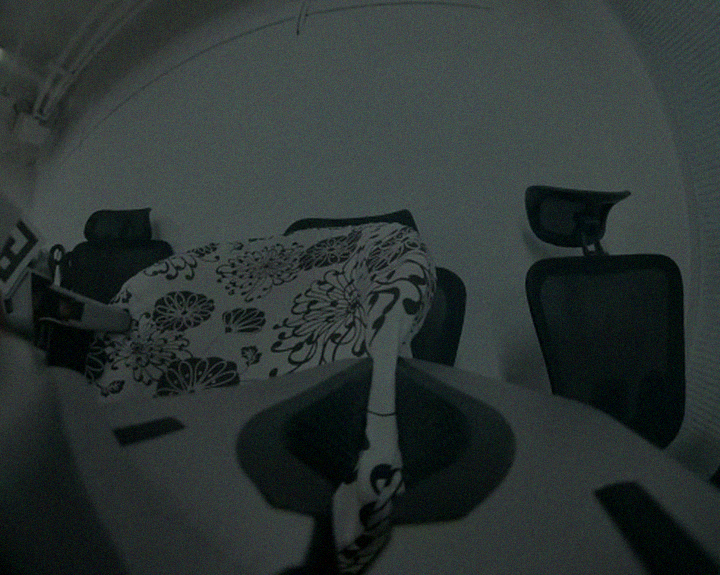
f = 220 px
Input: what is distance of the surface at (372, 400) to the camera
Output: 0.100 metres
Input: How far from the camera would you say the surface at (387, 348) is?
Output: 0.106 metres
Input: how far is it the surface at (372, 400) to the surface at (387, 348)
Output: 0.025 metres
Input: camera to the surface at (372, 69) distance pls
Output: 0.244 metres
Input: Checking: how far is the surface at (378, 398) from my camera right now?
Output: 0.099 metres
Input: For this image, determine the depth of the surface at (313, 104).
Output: 0.284 metres
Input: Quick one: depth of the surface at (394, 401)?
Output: 0.098 metres
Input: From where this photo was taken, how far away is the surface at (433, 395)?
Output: 0.076 metres
